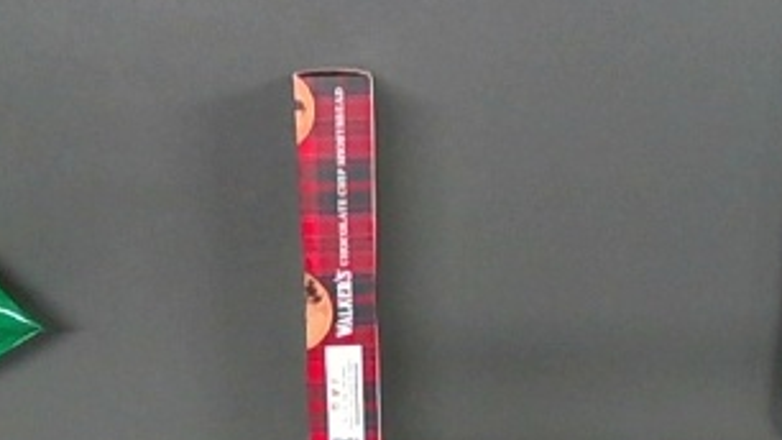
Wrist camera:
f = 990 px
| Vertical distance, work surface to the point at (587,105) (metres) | 0.000 |
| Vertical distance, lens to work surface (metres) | 0.577 |
